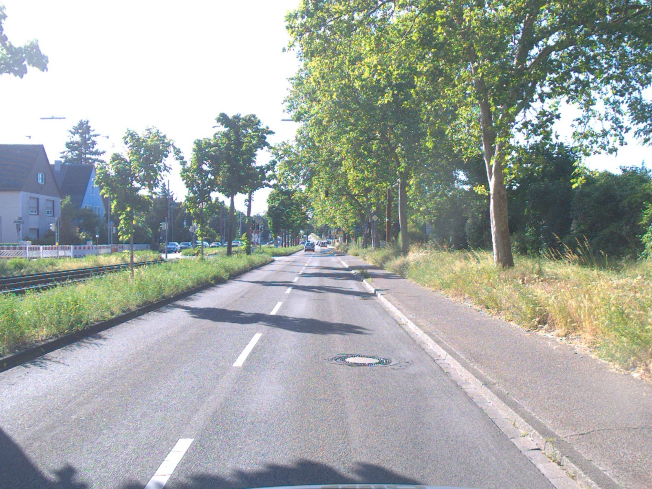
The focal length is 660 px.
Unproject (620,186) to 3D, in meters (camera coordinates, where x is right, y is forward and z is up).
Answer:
(11.03, 24.42, 2.09)

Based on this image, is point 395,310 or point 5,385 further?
point 395,310

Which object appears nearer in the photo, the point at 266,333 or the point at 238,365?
the point at 238,365

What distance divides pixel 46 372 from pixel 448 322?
276 inches

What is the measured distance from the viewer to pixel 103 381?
7.24m

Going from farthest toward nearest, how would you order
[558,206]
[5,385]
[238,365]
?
[558,206]
[238,365]
[5,385]

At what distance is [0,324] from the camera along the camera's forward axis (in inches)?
355

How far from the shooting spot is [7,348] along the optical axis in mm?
8380

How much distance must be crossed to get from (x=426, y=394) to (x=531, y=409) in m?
1.29

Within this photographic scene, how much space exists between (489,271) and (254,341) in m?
7.70

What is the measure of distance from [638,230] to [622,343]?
52.4 feet

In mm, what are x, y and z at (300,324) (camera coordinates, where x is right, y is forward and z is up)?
(-478, 12475, -1445)

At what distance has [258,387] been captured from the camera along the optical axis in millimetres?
6989

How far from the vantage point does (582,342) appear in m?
9.08

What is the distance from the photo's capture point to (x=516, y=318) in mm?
11840

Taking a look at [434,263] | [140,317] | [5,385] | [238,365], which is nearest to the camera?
[5,385]

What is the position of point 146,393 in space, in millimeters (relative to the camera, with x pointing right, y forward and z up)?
(-1796, 6615, -1414)

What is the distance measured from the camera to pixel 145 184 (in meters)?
17.6

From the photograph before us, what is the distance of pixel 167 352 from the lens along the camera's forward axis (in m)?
9.09

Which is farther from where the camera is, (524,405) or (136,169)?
(136,169)

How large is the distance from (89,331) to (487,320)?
6972 mm

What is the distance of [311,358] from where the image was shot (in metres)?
8.67

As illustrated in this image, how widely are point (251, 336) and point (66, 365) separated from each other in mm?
3290
